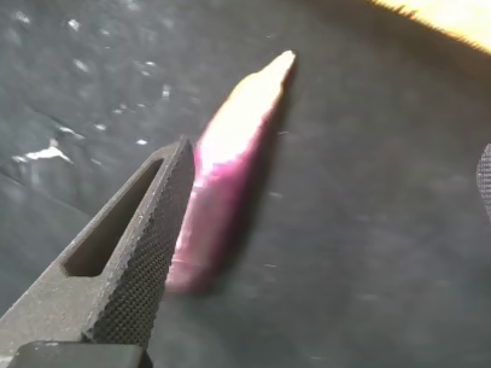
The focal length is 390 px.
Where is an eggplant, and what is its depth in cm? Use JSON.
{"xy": [224, 171], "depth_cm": 24.5}
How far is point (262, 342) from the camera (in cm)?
28.3
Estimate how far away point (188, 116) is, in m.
0.28
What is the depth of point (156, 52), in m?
0.28
